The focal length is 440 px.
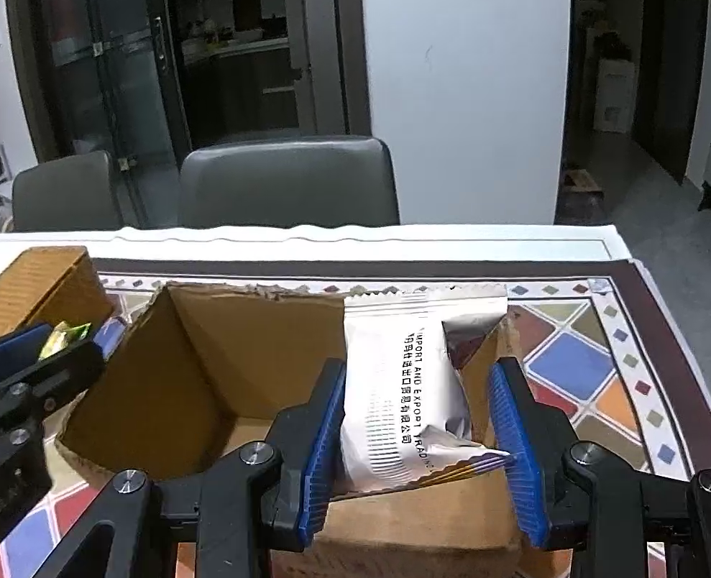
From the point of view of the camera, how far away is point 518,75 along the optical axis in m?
1.079

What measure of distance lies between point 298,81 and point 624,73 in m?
2.513

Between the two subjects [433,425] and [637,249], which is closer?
[433,425]

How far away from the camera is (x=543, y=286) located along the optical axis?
1.535ft

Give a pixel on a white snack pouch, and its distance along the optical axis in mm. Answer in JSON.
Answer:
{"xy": [406, 388], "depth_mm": 100}

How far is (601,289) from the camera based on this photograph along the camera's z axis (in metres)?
0.446

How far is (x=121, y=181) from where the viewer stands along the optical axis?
5.364ft

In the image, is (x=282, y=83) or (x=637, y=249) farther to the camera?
(x=282, y=83)

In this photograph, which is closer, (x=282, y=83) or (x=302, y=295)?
(x=302, y=295)

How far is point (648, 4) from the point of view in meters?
2.044

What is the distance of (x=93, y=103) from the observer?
1491mm

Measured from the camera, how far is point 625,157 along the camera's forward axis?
8.002 feet

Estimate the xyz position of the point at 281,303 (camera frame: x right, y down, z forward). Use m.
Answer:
(-0.045, 0.009, 0.269)

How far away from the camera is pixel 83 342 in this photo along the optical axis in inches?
5.89

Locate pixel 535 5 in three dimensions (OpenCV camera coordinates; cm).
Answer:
(46.6, -76.3, 94.3)

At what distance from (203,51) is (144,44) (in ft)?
6.621

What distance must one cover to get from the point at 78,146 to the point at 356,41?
4.456ft

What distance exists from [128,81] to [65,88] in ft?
1.264
